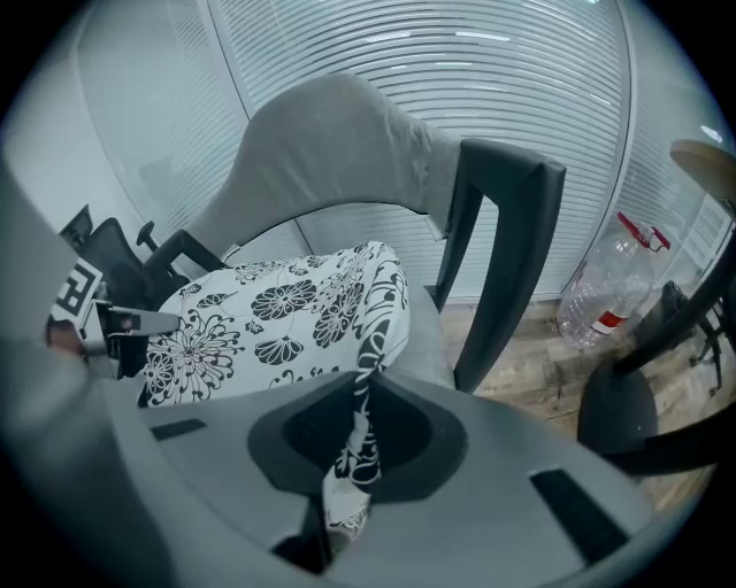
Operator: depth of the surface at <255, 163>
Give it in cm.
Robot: Roughly 26.9 cm.
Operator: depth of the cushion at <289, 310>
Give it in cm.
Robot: Roughly 21.9 cm.
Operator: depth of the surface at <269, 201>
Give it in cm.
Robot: Roughly 32.0 cm.
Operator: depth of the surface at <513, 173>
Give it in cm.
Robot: Roughly 6.2 cm.
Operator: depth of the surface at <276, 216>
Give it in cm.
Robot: Roughly 34.3 cm.
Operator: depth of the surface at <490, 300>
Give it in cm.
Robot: Roughly 10.1 cm.
